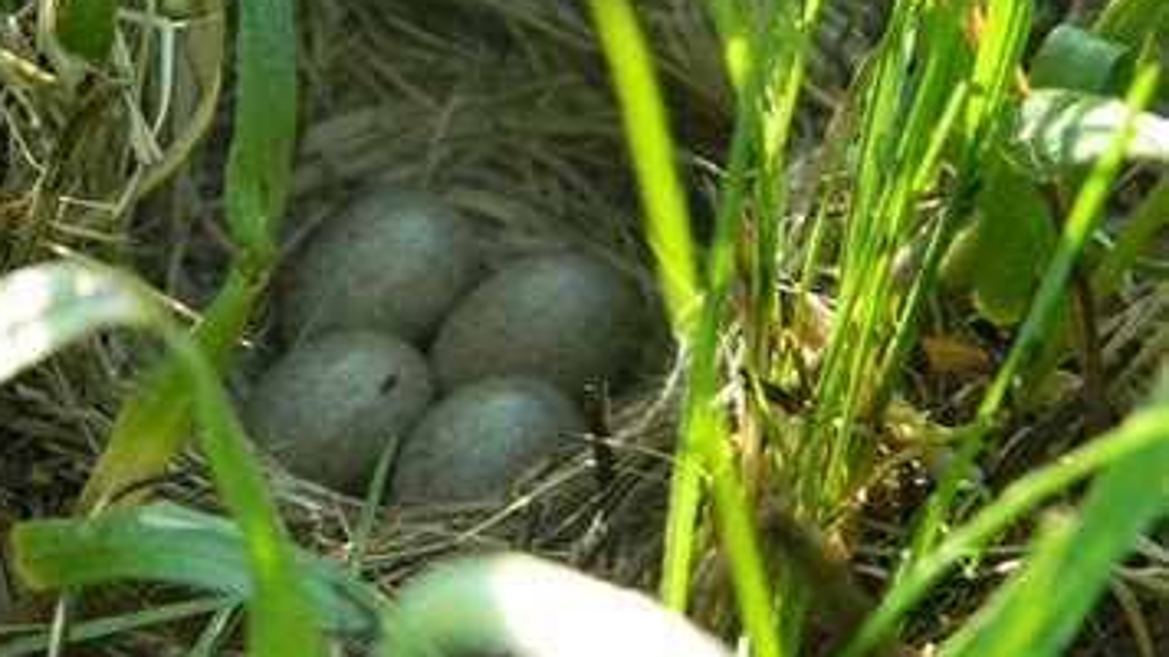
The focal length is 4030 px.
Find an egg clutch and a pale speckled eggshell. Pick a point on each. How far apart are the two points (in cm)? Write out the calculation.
Egg clutch: at (438, 353), depth ≈ 42.8 cm
Pale speckled eggshell: at (546, 323), depth ≈ 41.6 cm
Difference across the image ≈ 1.1 cm
Depth difference = 42.8 - 41.6 = 1.2 cm
Total distance = √(difference across the image² + depth difference²) = √(1.1² + 1.2²) = 1.6 cm
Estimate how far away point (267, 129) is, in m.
0.295
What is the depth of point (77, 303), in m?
0.227
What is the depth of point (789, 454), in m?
0.305
